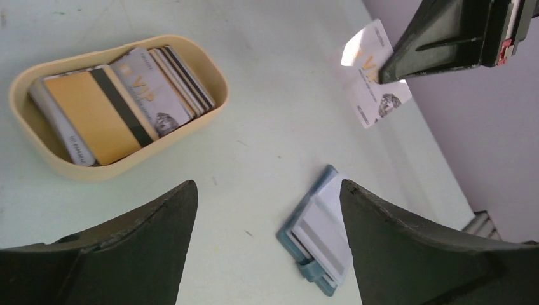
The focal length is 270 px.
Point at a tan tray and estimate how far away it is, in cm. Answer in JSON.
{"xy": [40, 133], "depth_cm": 21.3}
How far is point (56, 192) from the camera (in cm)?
22.4
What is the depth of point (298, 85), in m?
0.464
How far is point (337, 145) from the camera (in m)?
0.459
